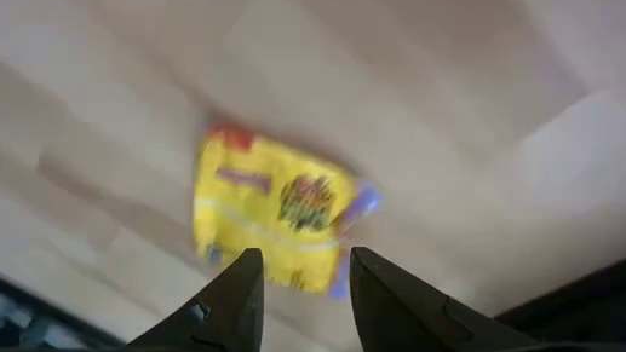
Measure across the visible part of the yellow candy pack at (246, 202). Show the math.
True size ≈ 6.6 cm
Edges: (195, 187), (338, 230)
Size in pixels = √((338 − 195)² + (230 − 187)²) = 149 px
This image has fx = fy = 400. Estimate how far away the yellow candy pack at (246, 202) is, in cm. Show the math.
Depth = focal length × true size / size in pixels = 400 × 6.6 / 149 = 17.7 cm
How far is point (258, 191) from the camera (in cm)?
16.8
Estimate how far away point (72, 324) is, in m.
0.264
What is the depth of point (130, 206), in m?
0.195
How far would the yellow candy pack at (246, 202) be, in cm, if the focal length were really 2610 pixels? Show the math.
Depth = focal length × true size / size in pixels = 2610 × 6.6 / 149 = 115.6 cm
